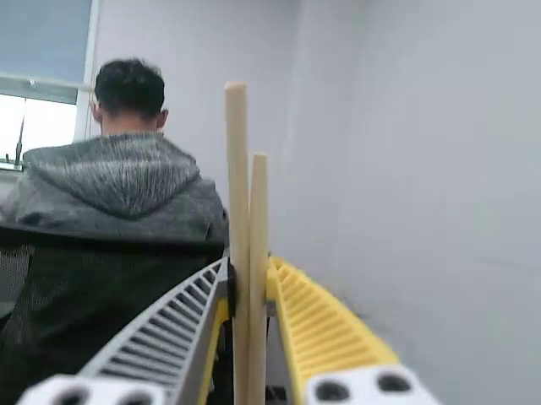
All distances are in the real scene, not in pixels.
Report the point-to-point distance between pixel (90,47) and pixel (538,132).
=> About 173cm.
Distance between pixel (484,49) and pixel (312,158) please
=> About 79cm.
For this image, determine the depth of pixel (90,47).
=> About 174cm.
